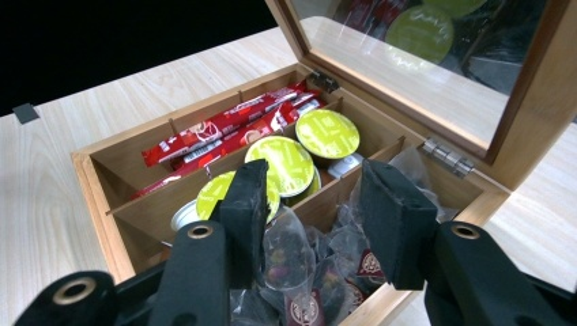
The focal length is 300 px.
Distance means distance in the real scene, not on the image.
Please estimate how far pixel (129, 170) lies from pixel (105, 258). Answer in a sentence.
They're about 10.6 centimeters apart.
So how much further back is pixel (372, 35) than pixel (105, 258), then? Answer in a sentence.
It's 3.2 centimeters deeper.
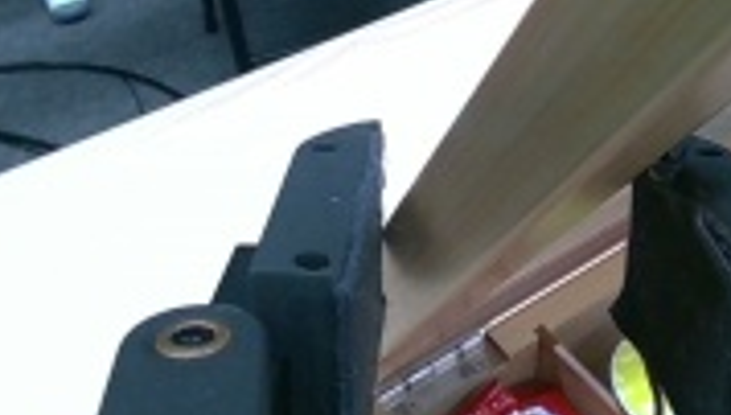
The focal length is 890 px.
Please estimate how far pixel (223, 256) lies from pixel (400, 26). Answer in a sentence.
They're about 19.2 centimeters apart.
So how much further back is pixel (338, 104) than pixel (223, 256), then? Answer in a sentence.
It's 7.0 centimeters deeper.
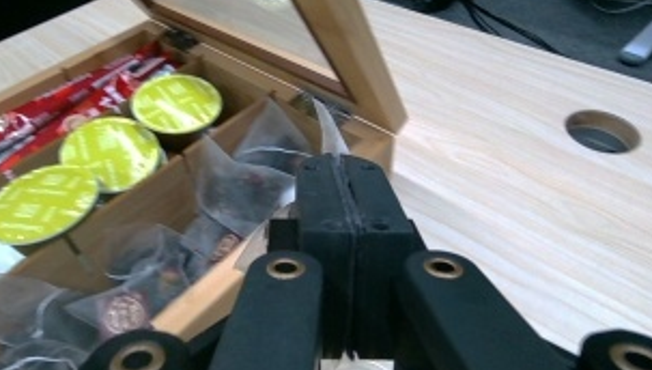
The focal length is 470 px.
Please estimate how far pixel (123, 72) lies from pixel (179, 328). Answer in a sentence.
They're about 18.8 centimeters apart.
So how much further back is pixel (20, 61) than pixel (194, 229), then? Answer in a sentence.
It's 21.3 centimeters deeper.
